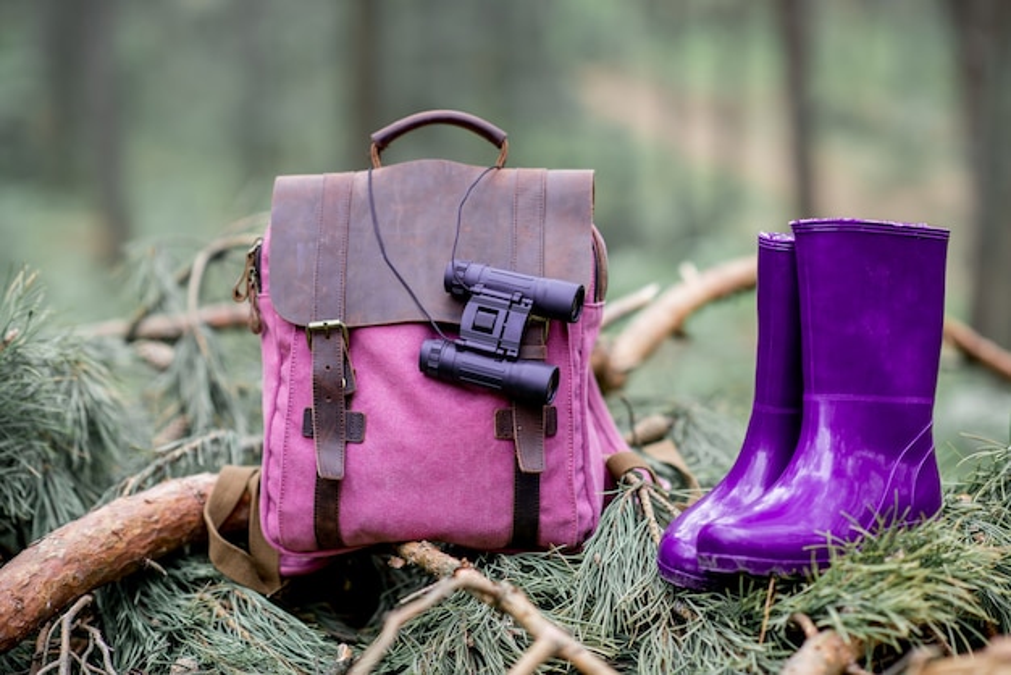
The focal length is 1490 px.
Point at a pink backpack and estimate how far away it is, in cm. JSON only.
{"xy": [430, 357], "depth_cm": 130.0}
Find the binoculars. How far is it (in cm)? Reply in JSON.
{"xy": [499, 330], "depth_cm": 128.6}
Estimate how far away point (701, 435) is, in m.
1.68
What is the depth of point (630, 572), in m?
1.25
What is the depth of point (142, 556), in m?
1.34
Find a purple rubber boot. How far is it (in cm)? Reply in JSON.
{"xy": [853, 398], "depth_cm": 121.6}
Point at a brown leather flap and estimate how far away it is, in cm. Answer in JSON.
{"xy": [419, 238], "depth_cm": 134.7}
